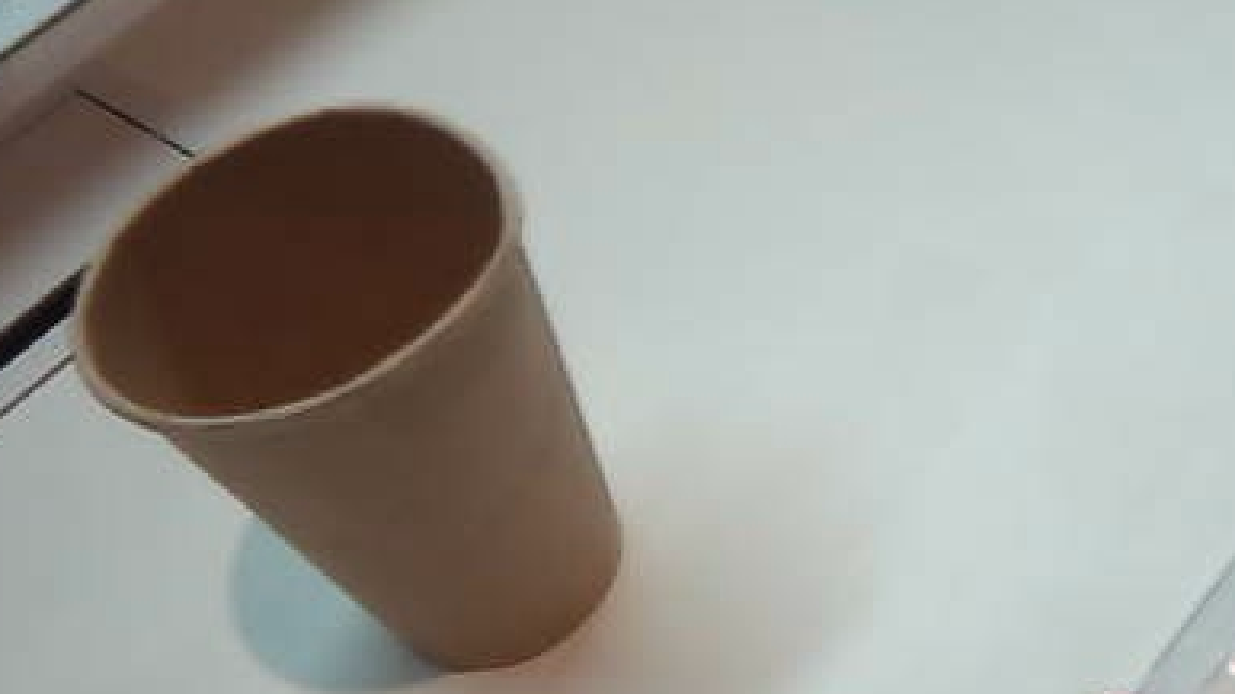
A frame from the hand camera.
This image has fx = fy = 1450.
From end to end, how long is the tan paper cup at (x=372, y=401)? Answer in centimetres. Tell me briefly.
Best guess, 10.6 centimeters.

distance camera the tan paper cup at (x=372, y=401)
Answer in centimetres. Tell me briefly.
Roughly 21.9 centimeters.

